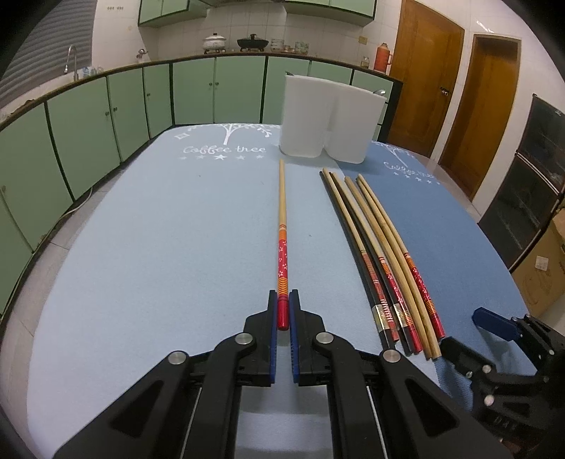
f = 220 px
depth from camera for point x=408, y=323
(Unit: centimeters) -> roughly 13.3 cm
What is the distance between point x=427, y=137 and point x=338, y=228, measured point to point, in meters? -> roughly 2.908 m
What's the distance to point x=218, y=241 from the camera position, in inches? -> roughly 7.0 in
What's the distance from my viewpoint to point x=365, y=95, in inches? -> roughly 9.3 in
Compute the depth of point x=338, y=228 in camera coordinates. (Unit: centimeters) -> roughly 20.5 cm
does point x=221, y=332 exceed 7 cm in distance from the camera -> yes
